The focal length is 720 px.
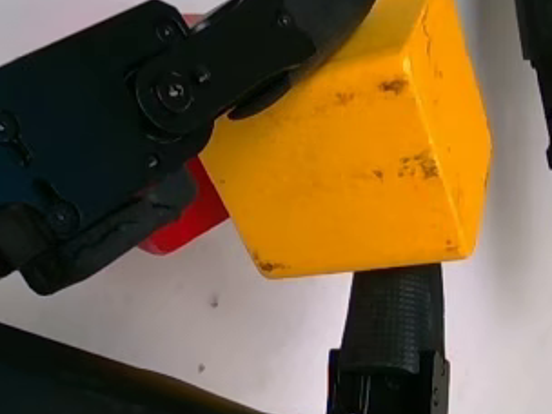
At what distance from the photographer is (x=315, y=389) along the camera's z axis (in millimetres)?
319

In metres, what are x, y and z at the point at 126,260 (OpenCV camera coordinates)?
(-0.049, 0.017, 0.230)

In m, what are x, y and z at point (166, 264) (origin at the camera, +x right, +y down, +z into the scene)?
(-0.038, 0.020, 0.243)

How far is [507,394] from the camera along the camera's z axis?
469 mm

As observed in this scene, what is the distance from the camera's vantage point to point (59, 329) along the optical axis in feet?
0.71

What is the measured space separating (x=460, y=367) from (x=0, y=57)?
1.033 ft

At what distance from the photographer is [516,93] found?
1.226 feet

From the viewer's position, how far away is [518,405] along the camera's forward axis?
19.13 inches

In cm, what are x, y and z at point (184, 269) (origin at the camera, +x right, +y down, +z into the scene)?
(-3.2, 2.2, 24.9)

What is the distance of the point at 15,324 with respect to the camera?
208 mm

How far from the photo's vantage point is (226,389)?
278 mm

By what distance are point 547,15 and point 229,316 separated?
0.549 ft

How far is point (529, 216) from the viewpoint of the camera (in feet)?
1.39

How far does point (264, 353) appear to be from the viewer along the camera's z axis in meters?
0.29
